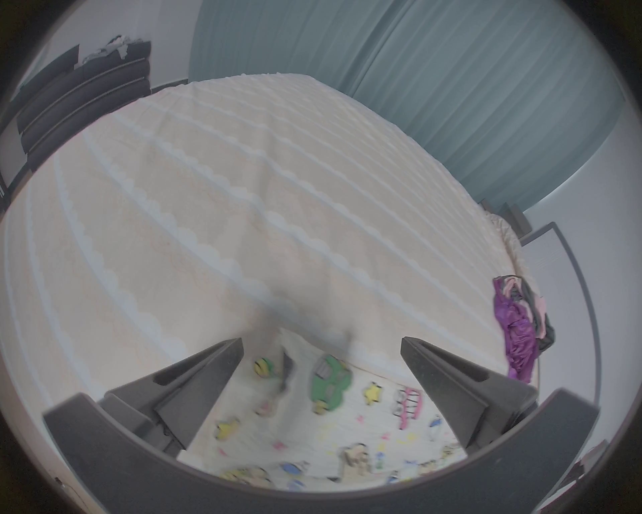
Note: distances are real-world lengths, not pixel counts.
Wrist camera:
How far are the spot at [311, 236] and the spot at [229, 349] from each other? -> ~5.7 in
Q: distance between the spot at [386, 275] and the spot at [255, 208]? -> ~7.1 in
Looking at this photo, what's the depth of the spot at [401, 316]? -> ~7.9 in
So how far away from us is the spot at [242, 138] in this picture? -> ~9.2 in
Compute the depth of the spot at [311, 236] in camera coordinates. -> ~7.8 in
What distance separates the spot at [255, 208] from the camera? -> ~7.2 in
